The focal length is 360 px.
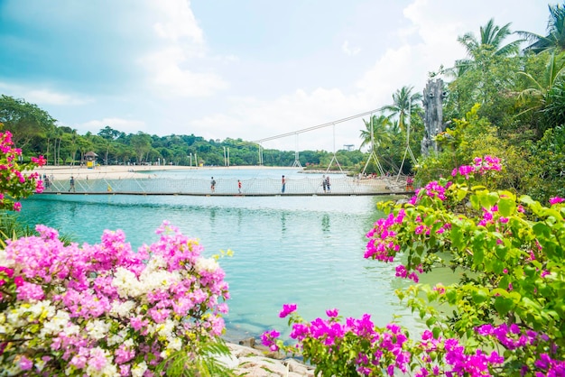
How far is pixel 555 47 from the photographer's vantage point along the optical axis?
687 inches

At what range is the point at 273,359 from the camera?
3371mm

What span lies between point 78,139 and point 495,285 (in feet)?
186

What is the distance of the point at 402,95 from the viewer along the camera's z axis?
1211 inches

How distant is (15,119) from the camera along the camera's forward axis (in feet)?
113

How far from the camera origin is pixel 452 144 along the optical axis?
15.5 feet

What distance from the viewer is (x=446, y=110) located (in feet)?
62.5

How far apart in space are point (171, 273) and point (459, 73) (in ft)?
80.0

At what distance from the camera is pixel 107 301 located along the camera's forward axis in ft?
4.52

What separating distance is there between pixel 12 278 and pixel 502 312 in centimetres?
175

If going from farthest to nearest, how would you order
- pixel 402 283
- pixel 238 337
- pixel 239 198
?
pixel 239 198
pixel 402 283
pixel 238 337

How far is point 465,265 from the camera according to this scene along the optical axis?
275cm

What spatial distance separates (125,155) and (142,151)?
449cm

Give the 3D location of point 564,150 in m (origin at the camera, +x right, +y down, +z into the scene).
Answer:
(5.30, -0.72, 6.71)

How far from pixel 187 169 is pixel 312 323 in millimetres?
79845

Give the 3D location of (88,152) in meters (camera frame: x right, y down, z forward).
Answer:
(-27.46, -5.06, 50.62)

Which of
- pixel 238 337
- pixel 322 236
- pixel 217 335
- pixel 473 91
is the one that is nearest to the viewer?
pixel 217 335

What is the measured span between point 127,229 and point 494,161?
34.4 ft

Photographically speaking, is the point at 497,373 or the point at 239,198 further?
the point at 239,198

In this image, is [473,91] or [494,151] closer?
[494,151]

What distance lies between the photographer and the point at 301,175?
64.6m

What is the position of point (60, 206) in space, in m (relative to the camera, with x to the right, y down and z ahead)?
(-10.24, 0.85, 16.42)

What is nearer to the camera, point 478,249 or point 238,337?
point 478,249
